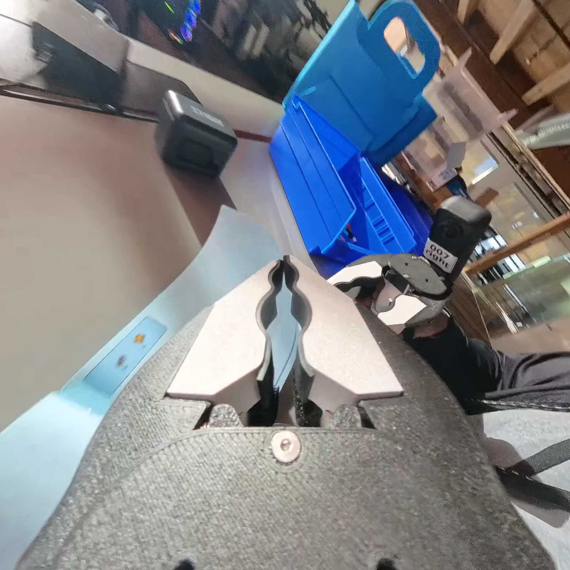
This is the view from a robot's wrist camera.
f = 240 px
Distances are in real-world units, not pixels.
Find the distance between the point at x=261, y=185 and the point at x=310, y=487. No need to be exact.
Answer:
About 16 in.
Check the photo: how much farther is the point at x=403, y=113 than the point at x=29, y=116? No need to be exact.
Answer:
Around 15 in deeper.
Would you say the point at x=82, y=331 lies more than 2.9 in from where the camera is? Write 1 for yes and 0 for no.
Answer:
1
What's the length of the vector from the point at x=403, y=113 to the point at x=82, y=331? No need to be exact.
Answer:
My estimate is 29 in.
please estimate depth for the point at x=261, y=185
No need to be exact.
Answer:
Close to 16 in.
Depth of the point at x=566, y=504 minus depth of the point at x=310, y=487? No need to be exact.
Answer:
7 in farther.
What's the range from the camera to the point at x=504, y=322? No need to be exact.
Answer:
The camera is 180 in from the point at x=504, y=322.
